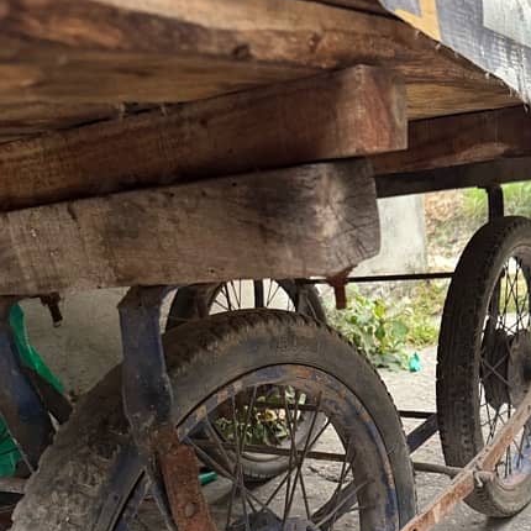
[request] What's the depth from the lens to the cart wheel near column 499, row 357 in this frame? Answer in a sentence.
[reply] The photo places the cart wheel near column 499, row 357 at a depth of 1772 millimetres.
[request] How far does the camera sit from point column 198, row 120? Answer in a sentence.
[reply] The depth at point column 198, row 120 is 798 millimetres.
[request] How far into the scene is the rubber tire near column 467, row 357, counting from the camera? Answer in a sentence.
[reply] The rubber tire near column 467, row 357 appears at a camera distance of 1593 millimetres.
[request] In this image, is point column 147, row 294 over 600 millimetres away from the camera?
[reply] yes
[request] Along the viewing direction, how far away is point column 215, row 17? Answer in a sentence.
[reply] The depth at point column 215, row 17 is 632 millimetres.
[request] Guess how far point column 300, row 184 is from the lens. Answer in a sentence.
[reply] The depth at point column 300, row 184 is 772 millimetres.
